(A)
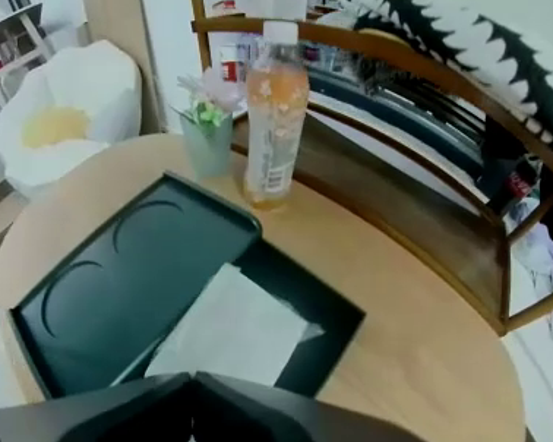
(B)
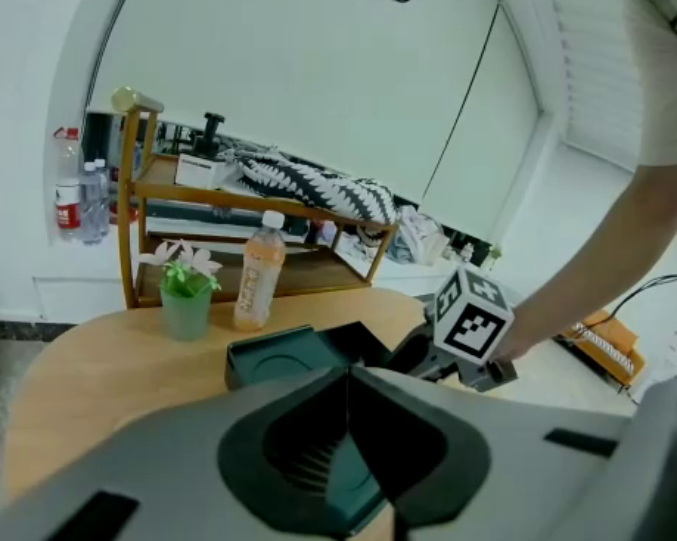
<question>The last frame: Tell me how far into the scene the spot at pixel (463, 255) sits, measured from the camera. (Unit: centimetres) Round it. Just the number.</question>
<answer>218</answer>
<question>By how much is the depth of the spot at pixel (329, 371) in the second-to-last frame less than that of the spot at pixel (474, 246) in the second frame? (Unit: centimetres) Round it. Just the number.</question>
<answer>229</answer>
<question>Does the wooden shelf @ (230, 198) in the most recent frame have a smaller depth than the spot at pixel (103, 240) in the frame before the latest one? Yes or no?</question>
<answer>no</answer>
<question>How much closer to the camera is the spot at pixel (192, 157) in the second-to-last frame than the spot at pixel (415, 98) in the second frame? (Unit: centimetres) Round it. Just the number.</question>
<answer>62</answer>
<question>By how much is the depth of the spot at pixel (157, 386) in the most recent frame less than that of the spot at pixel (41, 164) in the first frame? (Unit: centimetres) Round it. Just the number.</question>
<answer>38</answer>
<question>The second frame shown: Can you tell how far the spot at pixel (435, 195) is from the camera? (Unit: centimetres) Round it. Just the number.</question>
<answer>153</answer>
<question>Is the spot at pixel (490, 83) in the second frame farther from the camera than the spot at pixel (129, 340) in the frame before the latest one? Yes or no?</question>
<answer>yes</answer>
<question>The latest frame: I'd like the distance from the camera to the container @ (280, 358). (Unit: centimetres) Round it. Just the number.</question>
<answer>30</answer>
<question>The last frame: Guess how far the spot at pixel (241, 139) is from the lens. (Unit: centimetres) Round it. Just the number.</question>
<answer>72</answer>
